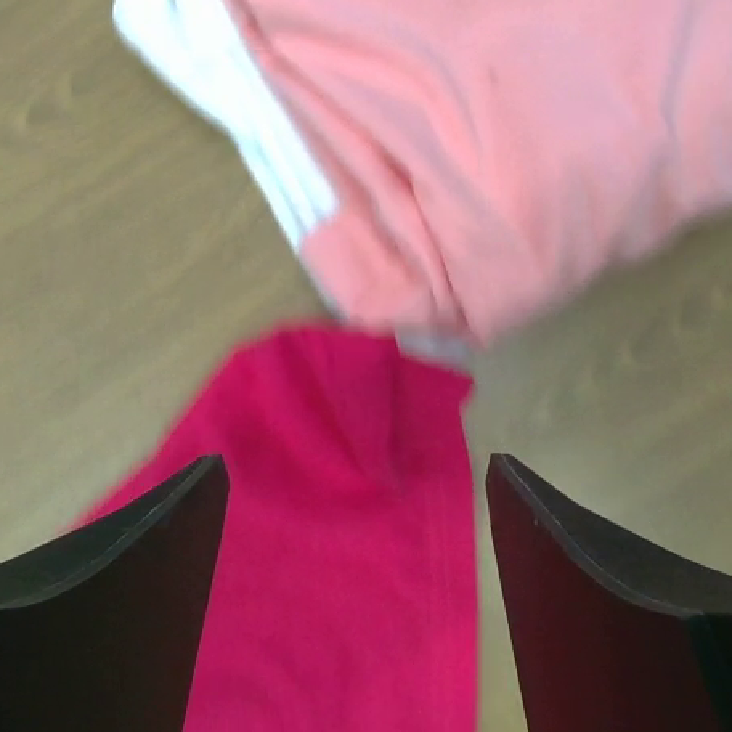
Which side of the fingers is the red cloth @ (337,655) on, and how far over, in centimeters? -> 1.3 centimeters to the left, more or less.
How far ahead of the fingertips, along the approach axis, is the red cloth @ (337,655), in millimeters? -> Estimated 9 millimeters.
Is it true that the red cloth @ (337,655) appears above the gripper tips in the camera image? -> No.
